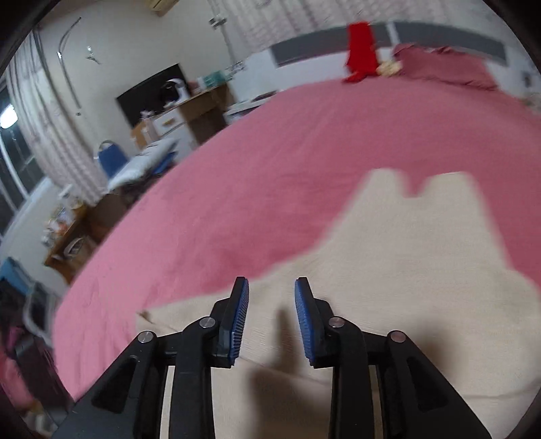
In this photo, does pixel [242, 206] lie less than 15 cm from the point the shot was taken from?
No
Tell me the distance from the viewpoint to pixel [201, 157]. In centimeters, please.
61.2 cm
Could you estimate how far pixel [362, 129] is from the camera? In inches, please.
14.5 in
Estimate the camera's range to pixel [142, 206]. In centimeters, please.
49.9 cm
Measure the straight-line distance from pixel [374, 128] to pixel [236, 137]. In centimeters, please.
42.9 cm
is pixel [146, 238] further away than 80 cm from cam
No
